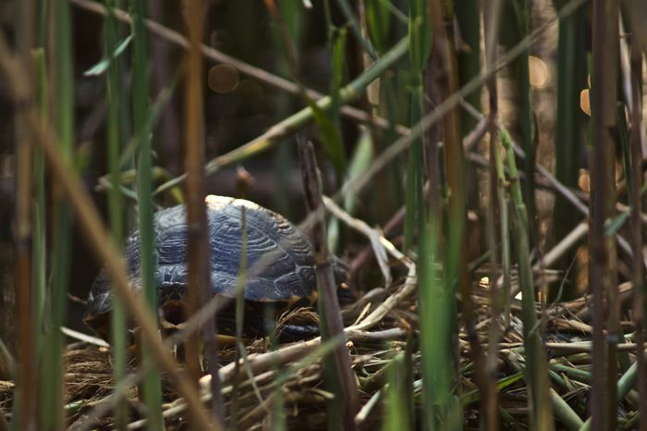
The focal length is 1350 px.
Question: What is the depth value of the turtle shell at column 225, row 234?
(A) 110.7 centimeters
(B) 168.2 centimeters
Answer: A

